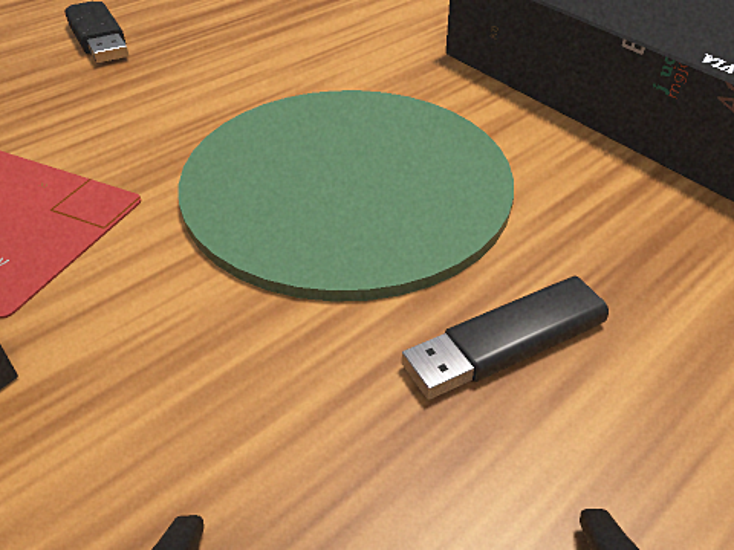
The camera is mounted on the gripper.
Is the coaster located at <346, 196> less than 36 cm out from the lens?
Yes.

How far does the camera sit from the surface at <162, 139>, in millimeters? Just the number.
232

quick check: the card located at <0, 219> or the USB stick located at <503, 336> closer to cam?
USB stick

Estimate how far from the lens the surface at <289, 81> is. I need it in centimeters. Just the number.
25.9

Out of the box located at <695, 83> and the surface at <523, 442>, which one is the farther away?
box located at <695, 83>

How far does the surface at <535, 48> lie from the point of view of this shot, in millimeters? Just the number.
238

